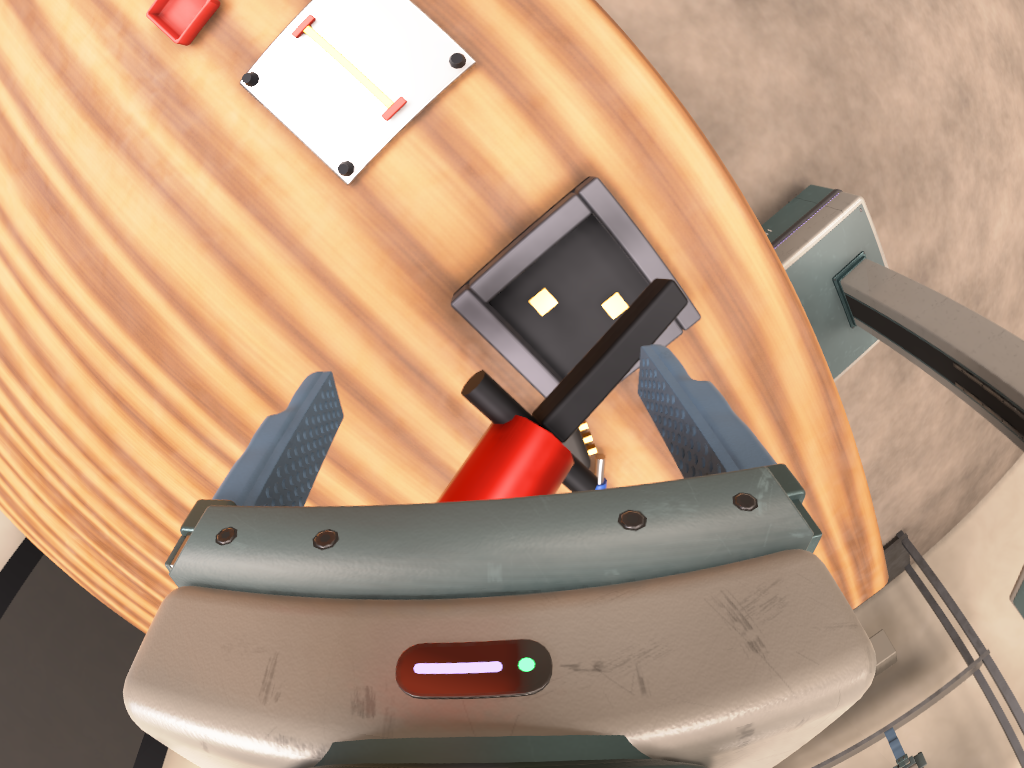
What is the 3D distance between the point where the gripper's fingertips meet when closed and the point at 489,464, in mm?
77

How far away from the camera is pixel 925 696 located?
5.009ft

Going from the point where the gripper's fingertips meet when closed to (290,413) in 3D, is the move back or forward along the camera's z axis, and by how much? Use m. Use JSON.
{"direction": "back", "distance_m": 0.033}

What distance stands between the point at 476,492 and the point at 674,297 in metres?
0.155

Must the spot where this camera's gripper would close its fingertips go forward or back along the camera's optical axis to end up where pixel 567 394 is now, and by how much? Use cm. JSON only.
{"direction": "forward", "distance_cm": 8.3}

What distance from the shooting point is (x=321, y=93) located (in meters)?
0.264

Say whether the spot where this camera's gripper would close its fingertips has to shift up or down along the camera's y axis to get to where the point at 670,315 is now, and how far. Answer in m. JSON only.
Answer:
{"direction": "up", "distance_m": 0.039}

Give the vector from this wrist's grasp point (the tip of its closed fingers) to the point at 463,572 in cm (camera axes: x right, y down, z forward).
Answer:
(0.2, 2.8, -10.1)

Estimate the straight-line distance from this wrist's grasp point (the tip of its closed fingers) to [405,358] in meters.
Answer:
0.225

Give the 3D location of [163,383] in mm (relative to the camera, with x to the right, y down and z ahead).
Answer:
(-351, -1, 371)

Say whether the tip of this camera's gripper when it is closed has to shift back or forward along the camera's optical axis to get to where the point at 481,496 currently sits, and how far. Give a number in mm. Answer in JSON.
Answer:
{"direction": "forward", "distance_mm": 57}

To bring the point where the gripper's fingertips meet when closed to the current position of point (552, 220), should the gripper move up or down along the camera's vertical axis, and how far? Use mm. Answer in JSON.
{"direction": "up", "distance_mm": 111}

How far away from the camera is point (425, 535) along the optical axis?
0.070 m

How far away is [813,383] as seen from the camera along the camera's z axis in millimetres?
405

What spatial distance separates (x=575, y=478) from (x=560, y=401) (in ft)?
0.164

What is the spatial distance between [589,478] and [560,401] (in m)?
0.055

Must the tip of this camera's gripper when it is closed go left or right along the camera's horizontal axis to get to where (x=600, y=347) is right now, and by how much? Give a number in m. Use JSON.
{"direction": "right", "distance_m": 0.059}

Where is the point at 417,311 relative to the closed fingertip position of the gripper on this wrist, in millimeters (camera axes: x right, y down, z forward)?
(-66, -56, 191)

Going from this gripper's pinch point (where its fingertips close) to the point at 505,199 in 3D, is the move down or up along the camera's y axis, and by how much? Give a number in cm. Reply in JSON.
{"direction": "up", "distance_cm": 13.4}

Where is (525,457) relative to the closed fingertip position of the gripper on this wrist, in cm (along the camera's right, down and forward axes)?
(1.6, 3.8, 6.6)
